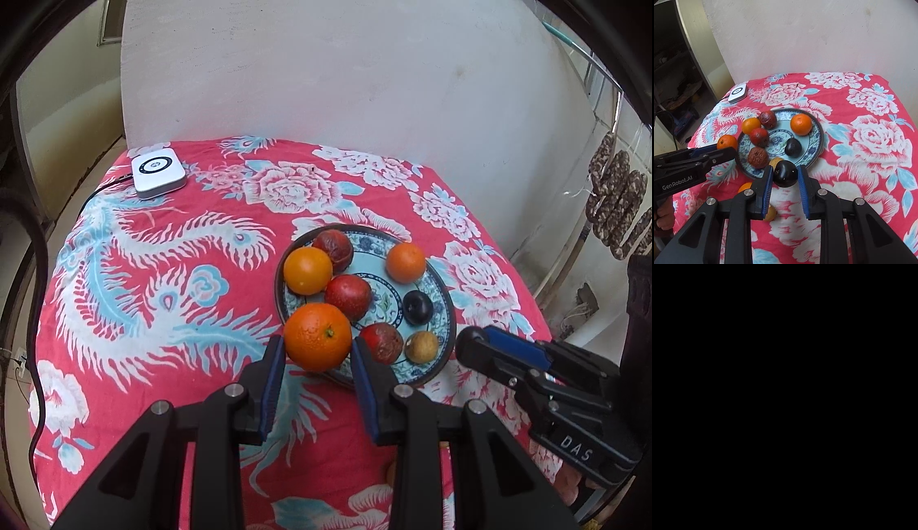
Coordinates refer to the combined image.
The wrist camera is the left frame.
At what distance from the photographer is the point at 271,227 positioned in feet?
0.73

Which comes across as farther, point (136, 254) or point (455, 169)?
point (455, 169)

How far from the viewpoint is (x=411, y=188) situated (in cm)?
34.7

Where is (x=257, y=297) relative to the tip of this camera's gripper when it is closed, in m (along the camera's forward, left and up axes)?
(0.044, 0.041, 0.022)

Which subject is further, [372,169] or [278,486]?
[372,169]

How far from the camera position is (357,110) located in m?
0.32

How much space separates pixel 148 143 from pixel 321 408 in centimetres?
40.0

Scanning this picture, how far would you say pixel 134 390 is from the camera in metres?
0.11

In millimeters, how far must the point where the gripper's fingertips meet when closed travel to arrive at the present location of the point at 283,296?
46

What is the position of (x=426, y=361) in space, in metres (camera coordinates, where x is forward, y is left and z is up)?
(0.152, -0.077, -0.057)

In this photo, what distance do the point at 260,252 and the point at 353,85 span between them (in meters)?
0.30

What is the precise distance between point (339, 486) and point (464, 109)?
0.57 meters

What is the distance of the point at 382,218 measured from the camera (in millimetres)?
272

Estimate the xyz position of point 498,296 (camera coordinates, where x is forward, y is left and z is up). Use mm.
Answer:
(239, -219, -21)

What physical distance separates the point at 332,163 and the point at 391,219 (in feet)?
0.42

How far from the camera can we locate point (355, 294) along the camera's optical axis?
15.6 centimetres

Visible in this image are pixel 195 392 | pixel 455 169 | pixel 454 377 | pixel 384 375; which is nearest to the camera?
pixel 384 375

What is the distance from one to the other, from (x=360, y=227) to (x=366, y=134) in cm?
24.1

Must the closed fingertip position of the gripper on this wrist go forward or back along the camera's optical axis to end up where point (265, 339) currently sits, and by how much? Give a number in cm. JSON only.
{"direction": "forward", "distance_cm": 2.6}

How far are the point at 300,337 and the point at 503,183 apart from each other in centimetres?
72.4

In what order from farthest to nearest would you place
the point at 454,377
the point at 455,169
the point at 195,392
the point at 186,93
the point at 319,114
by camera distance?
the point at 455,169, the point at 319,114, the point at 186,93, the point at 454,377, the point at 195,392

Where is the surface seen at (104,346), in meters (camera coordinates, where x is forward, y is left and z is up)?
(0.121, 0.144, -0.046)

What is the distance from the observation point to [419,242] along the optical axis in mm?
261

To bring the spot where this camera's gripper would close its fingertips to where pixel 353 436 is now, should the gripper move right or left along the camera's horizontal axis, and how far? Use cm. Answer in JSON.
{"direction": "right", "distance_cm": 2.3}

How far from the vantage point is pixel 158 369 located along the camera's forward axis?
0.13 meters

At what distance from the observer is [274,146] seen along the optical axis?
1.062 feet

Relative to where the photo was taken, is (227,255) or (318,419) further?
(227,255)
